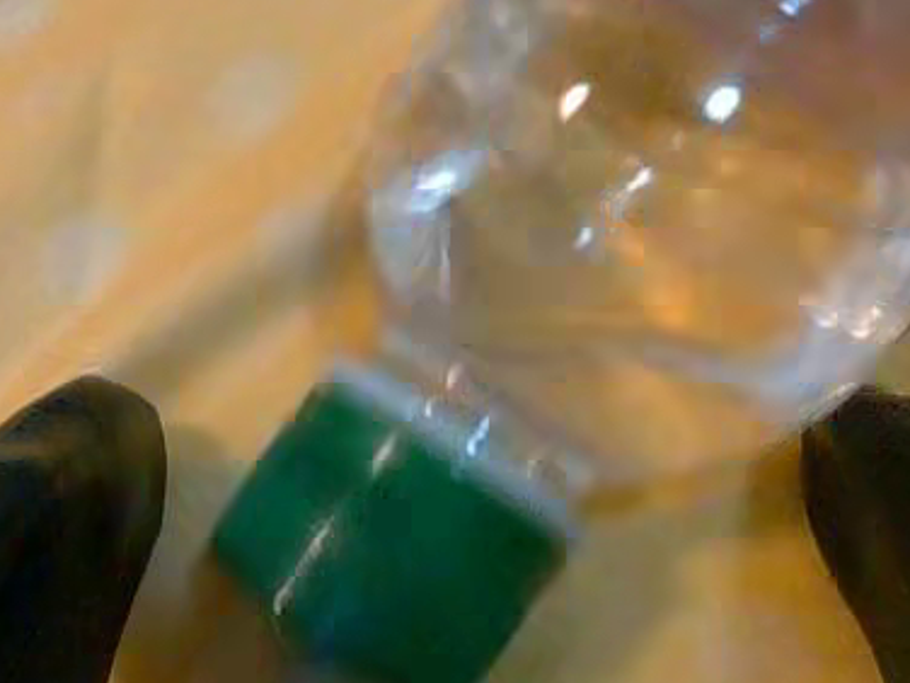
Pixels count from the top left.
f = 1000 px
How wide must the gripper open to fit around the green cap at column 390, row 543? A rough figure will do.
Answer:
3 centimeters
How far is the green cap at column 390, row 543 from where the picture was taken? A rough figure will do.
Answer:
9 centimeters
